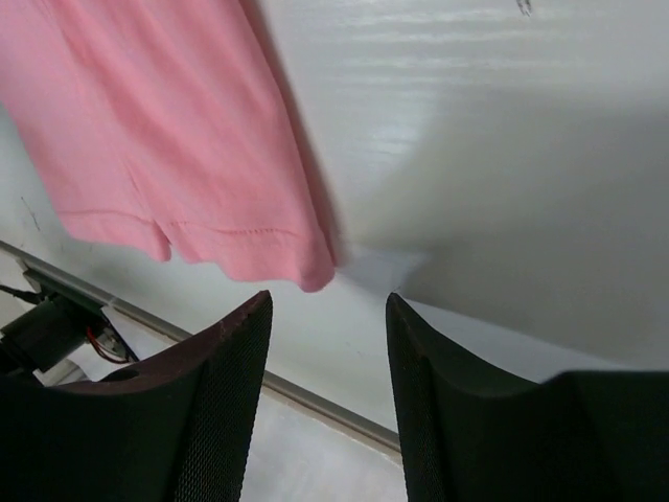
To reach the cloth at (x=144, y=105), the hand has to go left.
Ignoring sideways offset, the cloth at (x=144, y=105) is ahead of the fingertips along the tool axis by 76 mm.
